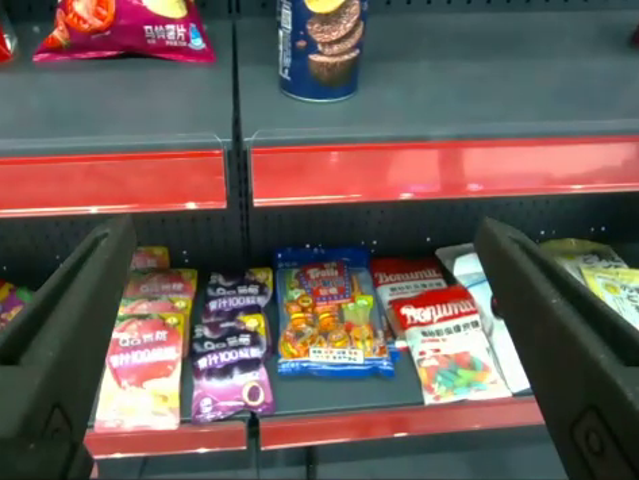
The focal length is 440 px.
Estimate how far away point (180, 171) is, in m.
0.299
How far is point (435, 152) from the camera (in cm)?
30.4
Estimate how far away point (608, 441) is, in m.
0.075
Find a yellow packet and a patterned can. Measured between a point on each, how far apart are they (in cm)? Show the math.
Yellow packet: at (628, 288), depth ≈ 70.8 cm
Patterned can: at (322, 25), depth ≈ 31.7 cm
Gap across the image ≈ 58.9 cm
Depth gap = 70.8 - 31.7 = 39.1 cm
Distance = √(gap across the image² + depth gap²) = √(58.9² + 39.1²) = 70.7 cm
